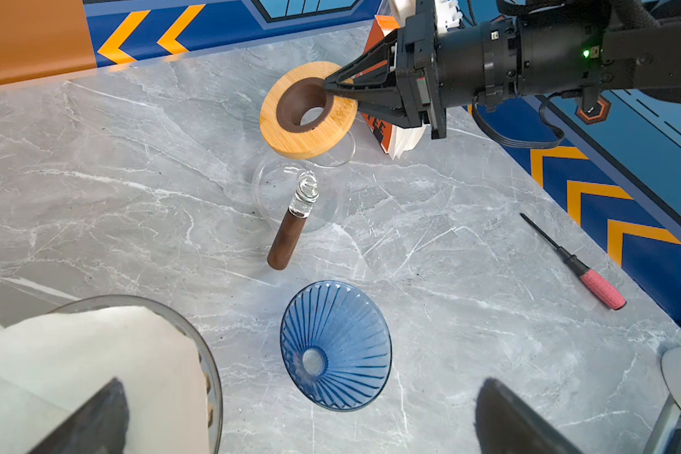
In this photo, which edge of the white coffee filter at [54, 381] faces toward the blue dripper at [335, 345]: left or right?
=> right
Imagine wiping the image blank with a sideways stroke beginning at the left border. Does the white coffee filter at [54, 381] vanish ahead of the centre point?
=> yes
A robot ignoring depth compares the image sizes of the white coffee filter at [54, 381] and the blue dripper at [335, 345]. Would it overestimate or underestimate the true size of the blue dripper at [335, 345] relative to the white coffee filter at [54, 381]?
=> underestimate
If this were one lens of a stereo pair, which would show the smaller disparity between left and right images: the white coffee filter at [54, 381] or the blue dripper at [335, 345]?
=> the blue dripper
